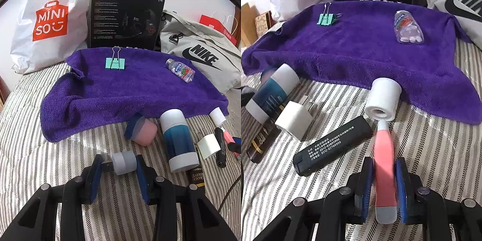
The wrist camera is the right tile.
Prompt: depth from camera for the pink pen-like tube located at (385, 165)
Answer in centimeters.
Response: 11.0 cm

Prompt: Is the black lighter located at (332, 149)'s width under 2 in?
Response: yes

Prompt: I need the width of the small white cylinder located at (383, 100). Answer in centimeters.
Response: 2.6 cm

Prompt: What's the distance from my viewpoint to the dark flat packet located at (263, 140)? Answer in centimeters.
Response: 12.4 cm

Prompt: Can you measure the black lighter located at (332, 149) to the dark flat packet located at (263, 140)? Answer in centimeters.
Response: 8.7 cm

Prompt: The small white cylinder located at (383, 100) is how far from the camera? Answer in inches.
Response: 4.8 in

